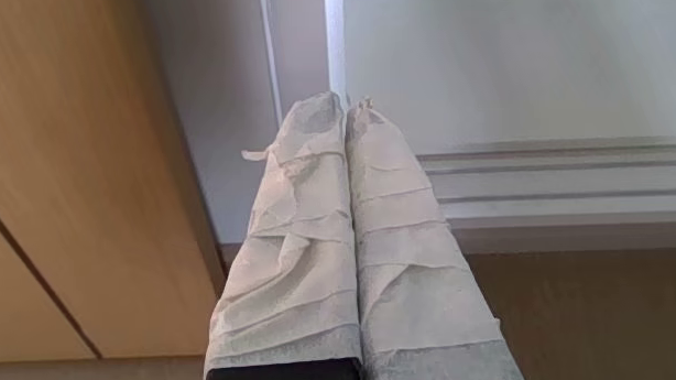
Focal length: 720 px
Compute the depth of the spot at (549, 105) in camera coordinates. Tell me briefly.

The depth of the spot at (549, 105) is 0.88 m.

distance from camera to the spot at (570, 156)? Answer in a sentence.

From the viewpoint of this photo, the spot at (570, 156) is 0.84 m away.

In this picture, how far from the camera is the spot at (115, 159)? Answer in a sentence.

The camera sees the spot at (115, 159) at a depth of 0.48 m.

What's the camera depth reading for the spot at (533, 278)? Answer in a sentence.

The distance from the camera to the spot at (533, 278) comes out to 0.82 m.

